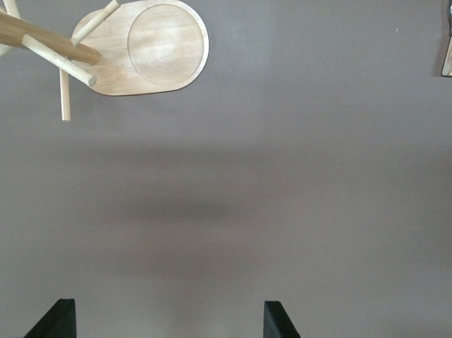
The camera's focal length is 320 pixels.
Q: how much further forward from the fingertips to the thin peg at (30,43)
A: 12.7cm.
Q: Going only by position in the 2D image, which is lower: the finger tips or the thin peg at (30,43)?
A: The finger tips.
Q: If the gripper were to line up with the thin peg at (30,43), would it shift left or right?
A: Left.
